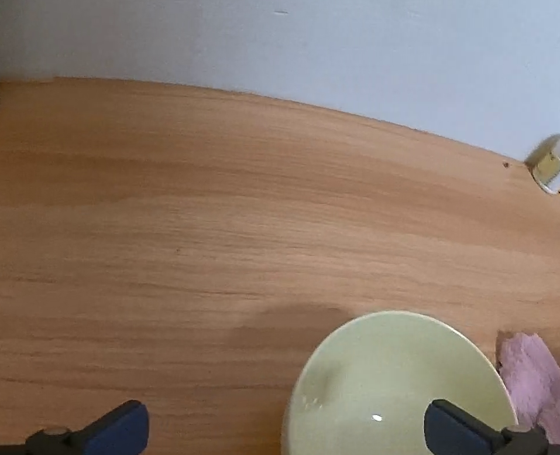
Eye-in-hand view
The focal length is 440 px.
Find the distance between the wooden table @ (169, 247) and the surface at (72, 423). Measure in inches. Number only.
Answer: 4.5
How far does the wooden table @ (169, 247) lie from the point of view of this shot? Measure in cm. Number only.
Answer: 25.1
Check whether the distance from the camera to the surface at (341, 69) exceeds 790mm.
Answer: No.
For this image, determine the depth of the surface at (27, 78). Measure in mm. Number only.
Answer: 307
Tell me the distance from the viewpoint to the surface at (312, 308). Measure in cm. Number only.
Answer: 25.5
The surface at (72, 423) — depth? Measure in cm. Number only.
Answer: 17.5
